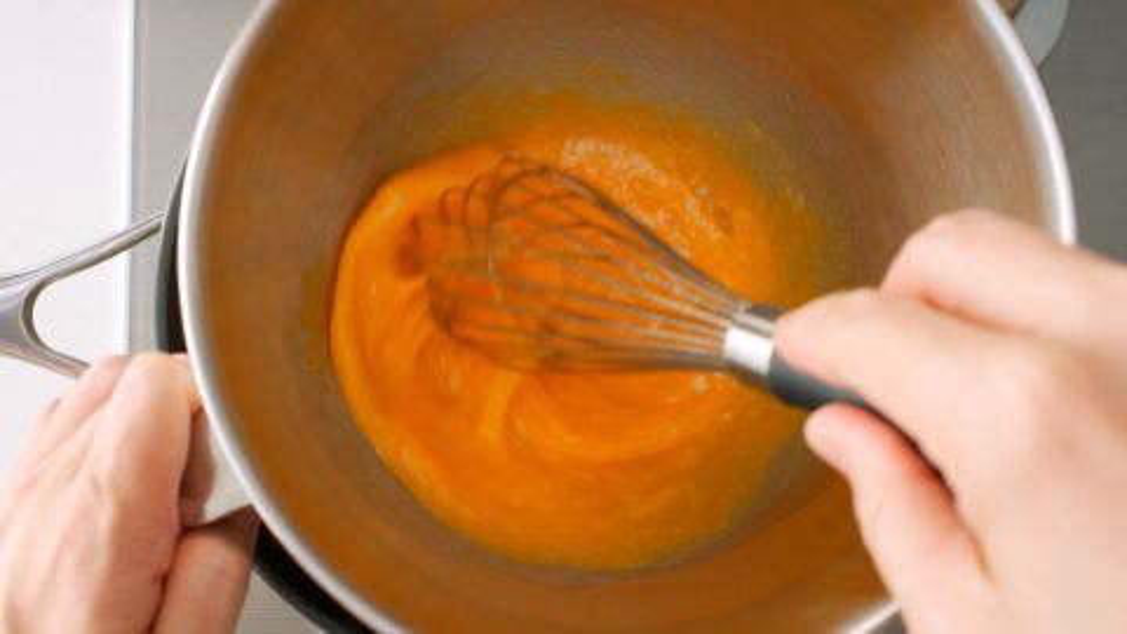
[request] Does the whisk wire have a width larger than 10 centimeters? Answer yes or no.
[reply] No
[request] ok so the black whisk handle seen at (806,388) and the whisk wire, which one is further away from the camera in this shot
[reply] The whisk wire
